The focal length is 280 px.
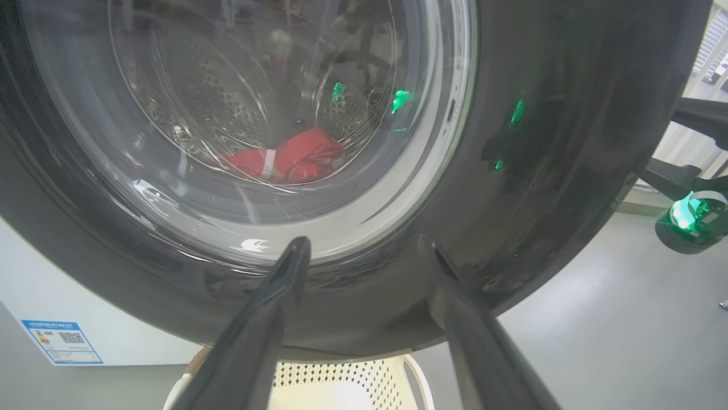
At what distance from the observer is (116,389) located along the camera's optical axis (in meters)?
0.391

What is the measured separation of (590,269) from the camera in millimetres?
940

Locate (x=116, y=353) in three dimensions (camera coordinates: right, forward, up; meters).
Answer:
(-0.357, 0.378, -0.222)

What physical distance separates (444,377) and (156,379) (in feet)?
1.600

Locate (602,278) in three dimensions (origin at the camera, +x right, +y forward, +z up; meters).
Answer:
(0.794, 0.902, -0.265)

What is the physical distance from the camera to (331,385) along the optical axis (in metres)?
0.451

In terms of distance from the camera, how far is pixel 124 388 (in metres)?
0.395

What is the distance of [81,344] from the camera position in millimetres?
356

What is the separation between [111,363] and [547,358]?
0.814 m

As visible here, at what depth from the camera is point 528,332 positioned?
2.133ft

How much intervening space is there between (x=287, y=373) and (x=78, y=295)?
11.69 inches

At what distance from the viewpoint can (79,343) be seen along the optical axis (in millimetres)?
354

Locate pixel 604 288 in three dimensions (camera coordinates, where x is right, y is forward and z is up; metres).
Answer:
(0.770, 0.864, -0.286)

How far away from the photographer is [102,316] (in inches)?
13.17

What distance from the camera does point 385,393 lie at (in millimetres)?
411
